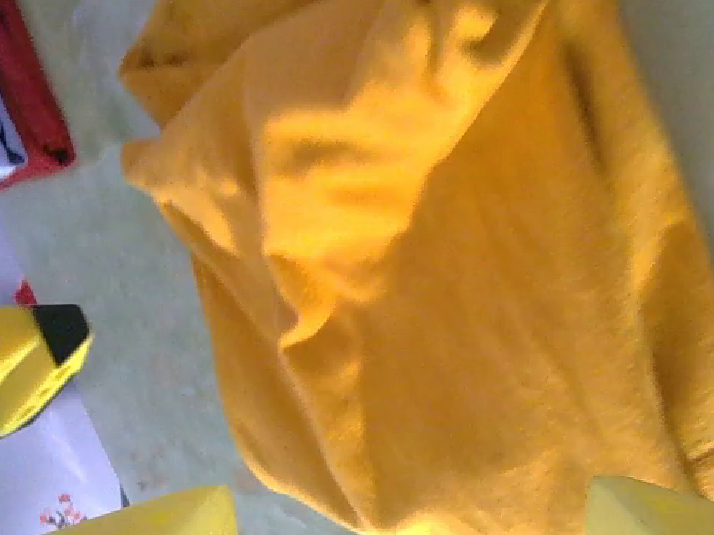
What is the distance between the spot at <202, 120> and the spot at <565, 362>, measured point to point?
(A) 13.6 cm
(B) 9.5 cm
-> (A)
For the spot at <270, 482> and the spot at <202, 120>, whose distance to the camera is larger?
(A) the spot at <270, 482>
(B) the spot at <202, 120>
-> (A)
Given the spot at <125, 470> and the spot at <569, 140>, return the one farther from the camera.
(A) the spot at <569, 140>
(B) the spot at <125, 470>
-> (B)
